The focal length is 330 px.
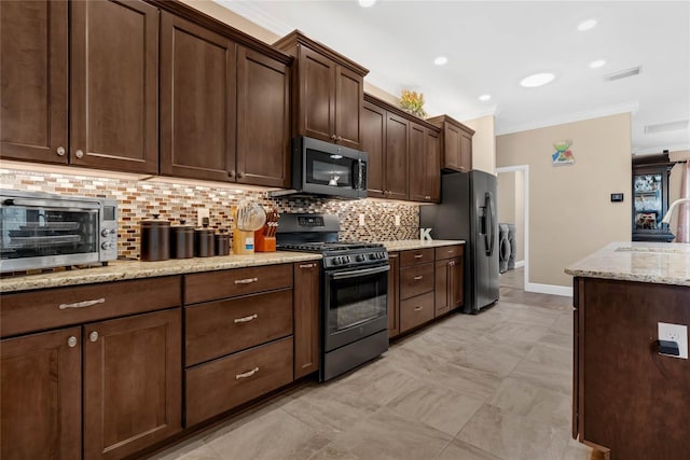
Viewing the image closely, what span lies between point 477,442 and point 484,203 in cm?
299

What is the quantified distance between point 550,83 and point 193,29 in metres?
4.02

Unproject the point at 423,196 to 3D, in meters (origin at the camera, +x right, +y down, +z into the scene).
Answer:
(0.93, -0.40, 3.89)

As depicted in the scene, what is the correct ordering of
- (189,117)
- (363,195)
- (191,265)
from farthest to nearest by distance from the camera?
(363,195), (189,117), (191,265)

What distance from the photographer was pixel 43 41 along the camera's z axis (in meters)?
1.43

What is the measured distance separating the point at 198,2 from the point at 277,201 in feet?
5.06

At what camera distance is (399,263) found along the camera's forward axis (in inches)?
119

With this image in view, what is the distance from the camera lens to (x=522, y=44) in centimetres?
315

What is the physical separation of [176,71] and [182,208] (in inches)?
33.0

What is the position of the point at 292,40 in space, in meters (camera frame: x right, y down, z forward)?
(-0.39, -1.42, 2.45)

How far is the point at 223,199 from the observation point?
243 centimetres

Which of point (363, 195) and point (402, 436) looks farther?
point (363, 195)

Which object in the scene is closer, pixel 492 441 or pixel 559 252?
pixel 492 441

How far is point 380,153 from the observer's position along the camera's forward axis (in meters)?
3.38

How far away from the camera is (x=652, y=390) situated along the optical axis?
1.31 metres

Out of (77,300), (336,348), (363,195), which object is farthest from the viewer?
(363,195)

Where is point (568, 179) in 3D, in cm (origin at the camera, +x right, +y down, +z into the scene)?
(343, -78, 501)

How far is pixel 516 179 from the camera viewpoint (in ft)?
26.0

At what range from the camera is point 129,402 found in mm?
1428

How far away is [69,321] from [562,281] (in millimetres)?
5884

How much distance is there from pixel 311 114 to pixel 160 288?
1.65m

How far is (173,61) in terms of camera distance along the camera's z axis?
1.86 meters

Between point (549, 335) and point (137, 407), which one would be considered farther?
point (549, 335)
